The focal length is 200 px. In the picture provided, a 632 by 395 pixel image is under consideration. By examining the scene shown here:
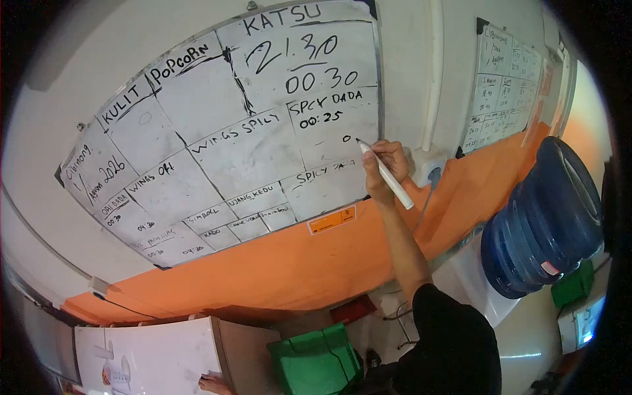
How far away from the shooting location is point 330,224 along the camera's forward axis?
0.50m

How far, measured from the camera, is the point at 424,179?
15.25 inches

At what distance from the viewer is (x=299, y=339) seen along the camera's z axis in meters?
0.79

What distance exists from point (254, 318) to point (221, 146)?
55.81 inches

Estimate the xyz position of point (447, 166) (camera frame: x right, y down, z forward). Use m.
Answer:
(0.404, -0.115, 0.481)

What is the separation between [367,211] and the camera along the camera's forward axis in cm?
50.7

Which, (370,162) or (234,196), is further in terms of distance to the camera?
(234,196)

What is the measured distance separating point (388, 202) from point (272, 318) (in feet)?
4.62

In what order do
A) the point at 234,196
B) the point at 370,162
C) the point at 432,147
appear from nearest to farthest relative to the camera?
the point at 370,162 < the point at 234,196 < the point at 432,147

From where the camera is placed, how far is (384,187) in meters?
0.31

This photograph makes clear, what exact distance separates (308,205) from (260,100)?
232 millimetres

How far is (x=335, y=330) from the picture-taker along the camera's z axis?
79.7cm

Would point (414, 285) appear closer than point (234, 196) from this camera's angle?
No

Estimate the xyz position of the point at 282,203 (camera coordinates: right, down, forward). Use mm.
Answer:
(-50, -6, 382)

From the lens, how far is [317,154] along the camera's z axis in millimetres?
322

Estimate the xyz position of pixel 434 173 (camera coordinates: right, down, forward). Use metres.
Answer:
(0.274, -0.072, 0.374)

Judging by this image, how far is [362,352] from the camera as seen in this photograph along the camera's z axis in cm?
112.3

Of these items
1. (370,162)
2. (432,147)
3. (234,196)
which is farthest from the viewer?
(432,147)

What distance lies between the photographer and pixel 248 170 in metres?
0.31

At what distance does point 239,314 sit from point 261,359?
0.55 metres

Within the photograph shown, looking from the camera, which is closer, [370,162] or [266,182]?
[370,162]

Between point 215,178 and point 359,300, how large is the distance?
4.482 ft

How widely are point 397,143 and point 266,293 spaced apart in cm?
72.5
